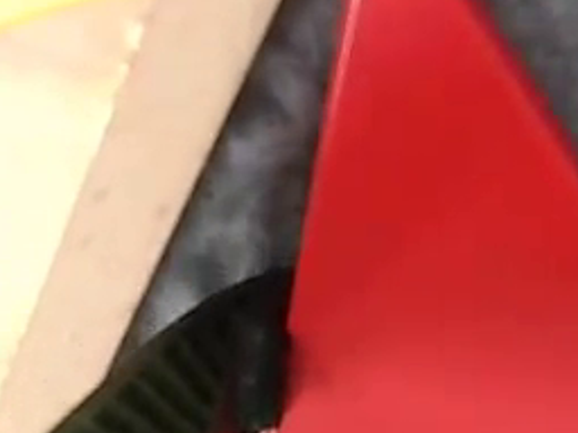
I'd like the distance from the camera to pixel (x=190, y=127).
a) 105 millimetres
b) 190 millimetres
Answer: a
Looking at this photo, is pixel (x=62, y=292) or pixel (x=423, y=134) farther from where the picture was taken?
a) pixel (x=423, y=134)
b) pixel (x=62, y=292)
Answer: b
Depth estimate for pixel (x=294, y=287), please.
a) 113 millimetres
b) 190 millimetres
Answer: a
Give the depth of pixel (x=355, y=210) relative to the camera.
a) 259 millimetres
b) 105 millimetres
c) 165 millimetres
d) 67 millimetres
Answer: b
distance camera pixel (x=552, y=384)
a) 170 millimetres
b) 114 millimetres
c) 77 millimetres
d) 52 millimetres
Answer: b
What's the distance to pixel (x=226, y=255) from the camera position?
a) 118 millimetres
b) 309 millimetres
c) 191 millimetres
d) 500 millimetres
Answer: a
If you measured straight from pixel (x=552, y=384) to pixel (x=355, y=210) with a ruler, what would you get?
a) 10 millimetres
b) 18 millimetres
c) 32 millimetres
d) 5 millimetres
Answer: c
